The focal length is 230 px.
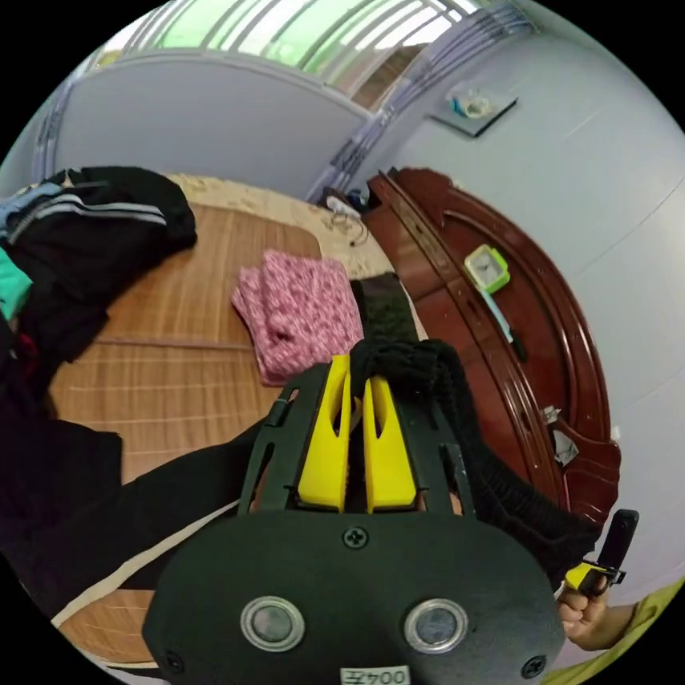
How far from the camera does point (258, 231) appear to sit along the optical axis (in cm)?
82.4

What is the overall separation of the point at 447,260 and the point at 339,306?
2.485 feet

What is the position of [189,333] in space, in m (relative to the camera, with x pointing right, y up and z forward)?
(-0.373, 0.029, 0.483)

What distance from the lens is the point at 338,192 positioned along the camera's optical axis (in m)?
1.528

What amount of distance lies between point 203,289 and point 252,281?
163mm

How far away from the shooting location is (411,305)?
3.368 ft

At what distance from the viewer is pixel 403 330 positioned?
83.9 cm

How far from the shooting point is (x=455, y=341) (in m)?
0.900

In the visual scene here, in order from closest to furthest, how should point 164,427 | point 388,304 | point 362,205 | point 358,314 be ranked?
point 164,427, point 358,314, point 388,304, point 362,205

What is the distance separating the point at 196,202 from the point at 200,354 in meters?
0.680

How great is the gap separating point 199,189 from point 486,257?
1335mm

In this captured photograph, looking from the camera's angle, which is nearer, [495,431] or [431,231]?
[495,431]

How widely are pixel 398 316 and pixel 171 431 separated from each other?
80.4 cm

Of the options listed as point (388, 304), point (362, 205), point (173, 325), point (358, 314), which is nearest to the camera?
point (173, 325)

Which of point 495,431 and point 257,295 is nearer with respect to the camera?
point 257,295

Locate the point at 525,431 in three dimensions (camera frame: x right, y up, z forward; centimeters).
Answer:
(71.6, -33.4, 65.5)

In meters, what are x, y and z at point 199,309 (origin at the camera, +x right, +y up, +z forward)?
(-0.376, 0.093, 0.527)

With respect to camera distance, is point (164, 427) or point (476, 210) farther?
point (476, 210)

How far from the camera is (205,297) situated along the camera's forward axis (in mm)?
554

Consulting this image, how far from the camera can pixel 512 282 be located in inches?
34.51

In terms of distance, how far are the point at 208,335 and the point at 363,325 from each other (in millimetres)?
499

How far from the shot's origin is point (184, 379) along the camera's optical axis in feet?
1.402

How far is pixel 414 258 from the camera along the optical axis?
1.103m
